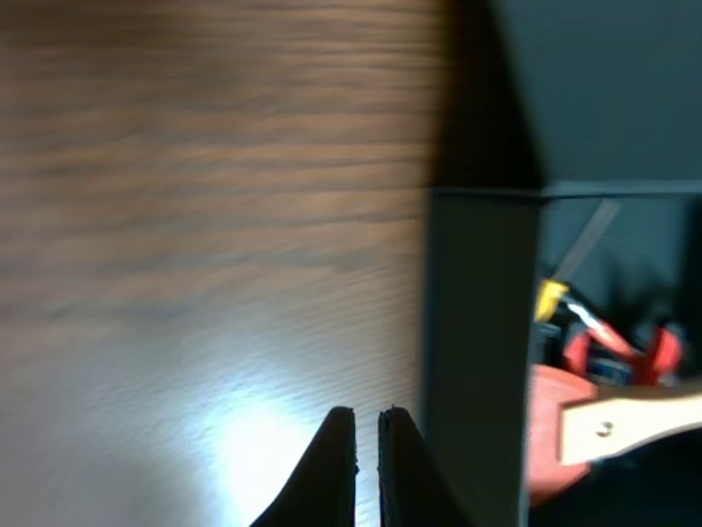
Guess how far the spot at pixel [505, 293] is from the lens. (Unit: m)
It's roughly 0.178 metres from the lens.

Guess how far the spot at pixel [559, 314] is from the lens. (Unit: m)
It's roughly 0.245 metres from the lens.

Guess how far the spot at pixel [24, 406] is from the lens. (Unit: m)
It's roughly 0.181 metres from the lens.

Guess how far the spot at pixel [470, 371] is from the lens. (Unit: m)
It's roughly 0.203 metres from the lens.

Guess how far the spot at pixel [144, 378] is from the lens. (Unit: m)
It's roughly 0.195 metres from the lens.

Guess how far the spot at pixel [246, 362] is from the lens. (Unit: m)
It's roughly 0.210 metres from the lens.

